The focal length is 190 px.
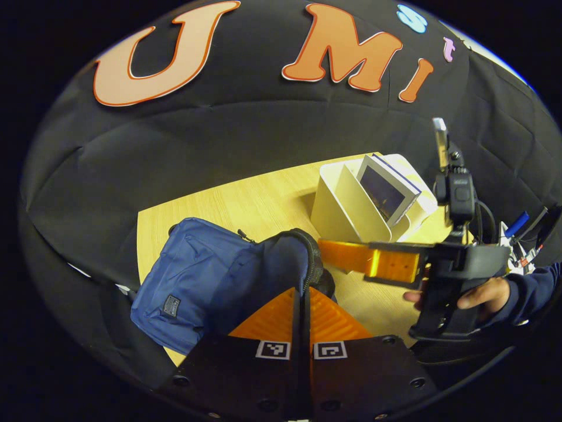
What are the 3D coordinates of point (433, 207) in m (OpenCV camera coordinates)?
(0.430, -0.012, 0.403)

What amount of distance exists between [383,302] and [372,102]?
0.727 metres

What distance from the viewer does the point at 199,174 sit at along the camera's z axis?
527 millimetres

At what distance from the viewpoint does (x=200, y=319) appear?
0.274 m

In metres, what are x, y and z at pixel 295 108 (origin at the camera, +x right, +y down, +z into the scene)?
(0.035, -0.321, 0.443)

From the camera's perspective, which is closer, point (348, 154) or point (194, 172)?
point (194, 172)

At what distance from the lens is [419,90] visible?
1.510 feet

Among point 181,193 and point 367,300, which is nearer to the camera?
point 367,300

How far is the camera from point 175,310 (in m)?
0.268

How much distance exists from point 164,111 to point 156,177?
0.228m

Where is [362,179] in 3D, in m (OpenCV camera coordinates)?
(0.205, -0.093, 0.438)

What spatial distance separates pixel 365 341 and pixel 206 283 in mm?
336

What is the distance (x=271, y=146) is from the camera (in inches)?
21.96

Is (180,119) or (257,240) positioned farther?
(257,240)

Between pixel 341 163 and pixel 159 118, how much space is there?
1.504 feet

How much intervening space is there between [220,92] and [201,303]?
494 mm

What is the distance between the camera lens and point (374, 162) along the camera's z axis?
1.234 feet

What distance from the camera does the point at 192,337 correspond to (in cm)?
24.2

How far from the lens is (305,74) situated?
33.4 cm

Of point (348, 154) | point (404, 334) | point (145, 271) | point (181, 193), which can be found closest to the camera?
point (404, 334)

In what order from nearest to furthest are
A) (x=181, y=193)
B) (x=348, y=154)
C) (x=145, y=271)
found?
(x=145, y=271) < (x=181, y=193) < (x=348, y=154)

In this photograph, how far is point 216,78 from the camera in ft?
0.926

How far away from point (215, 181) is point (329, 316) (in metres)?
0.586
